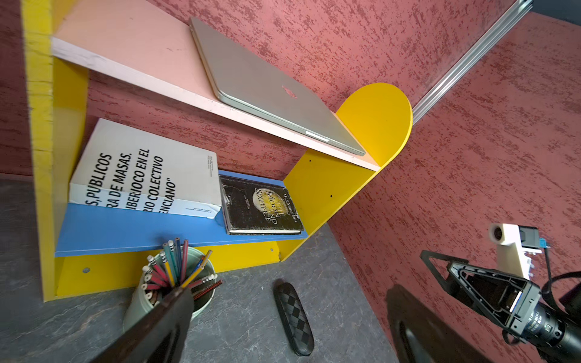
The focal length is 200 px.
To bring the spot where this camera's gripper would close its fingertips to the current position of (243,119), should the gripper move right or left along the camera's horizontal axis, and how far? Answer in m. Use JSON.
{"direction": "left", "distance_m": 0.051}

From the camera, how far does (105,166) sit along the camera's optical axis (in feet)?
1.071

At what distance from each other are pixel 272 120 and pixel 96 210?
31.2 centimetres

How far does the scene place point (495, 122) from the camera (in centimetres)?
64.0

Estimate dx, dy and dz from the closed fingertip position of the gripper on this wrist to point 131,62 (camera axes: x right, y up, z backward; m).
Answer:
(-0.127, 0.140, -0.069)

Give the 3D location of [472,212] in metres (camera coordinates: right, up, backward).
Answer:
(0.589, -0.097, -0.650)

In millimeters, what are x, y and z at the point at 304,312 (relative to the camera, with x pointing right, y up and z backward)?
(44, -333, -548)

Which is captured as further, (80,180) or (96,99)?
(96,99)

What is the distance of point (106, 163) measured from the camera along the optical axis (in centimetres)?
33.2

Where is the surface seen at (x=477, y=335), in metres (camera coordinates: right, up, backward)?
(0.562, -0.432, -0.606)

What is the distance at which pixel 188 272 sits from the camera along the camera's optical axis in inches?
15.02

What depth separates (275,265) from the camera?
2.097ft

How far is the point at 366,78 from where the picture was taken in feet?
1.947

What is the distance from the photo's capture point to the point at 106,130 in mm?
369

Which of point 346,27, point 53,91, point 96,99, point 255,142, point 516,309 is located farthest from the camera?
point 255,142

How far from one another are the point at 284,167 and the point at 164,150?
0.404m

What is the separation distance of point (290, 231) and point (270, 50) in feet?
1.315

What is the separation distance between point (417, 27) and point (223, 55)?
544mm

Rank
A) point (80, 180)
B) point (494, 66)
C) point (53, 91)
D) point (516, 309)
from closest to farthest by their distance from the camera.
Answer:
point (53, 91) < point (516, 309) < point (80, 180) < point (494, 66)

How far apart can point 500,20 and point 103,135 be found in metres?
1.099

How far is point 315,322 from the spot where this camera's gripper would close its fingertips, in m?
0.603

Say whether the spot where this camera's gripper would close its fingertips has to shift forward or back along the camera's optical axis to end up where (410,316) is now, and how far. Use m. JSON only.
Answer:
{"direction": "back", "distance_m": 0.019}

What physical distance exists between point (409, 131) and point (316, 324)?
539mm

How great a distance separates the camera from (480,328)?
602 mm

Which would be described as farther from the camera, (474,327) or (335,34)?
(474,327)

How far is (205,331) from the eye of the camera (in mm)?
423
